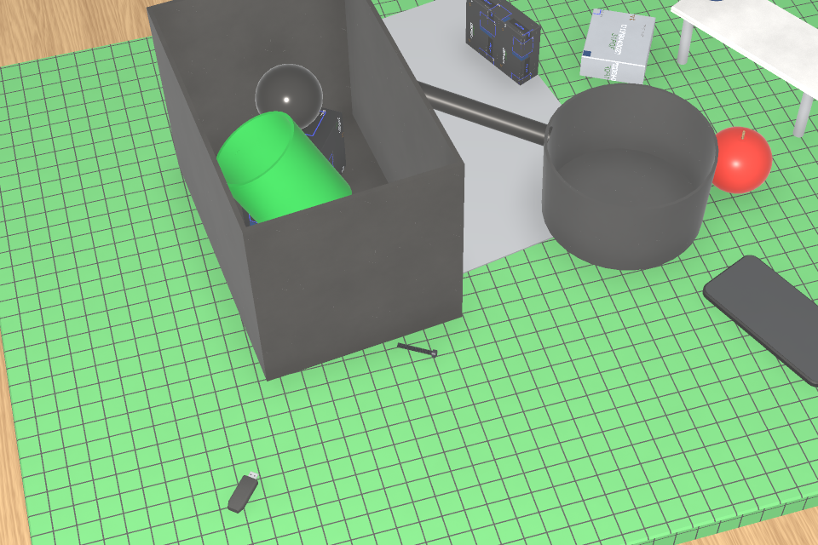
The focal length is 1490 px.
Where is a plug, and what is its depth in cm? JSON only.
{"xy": [243, 492], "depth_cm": 133.0}
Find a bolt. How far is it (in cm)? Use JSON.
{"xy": [418, 349], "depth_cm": 142.6}
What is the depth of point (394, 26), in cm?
171.2
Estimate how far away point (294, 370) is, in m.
1.41
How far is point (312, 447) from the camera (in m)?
1.37
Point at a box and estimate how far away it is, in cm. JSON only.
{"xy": [504, 37], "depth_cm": 162.2}
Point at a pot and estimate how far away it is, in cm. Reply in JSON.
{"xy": [613, 167], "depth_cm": 156.6}
